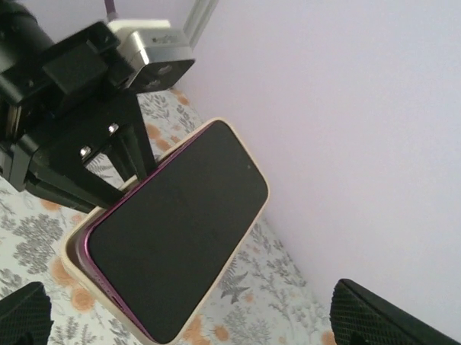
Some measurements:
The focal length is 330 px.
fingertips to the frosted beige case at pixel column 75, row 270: 8.5 cm
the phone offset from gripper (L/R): Left: 1.9 cm
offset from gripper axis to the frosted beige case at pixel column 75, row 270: Left: 5.8 cm and down: 3.4 cm
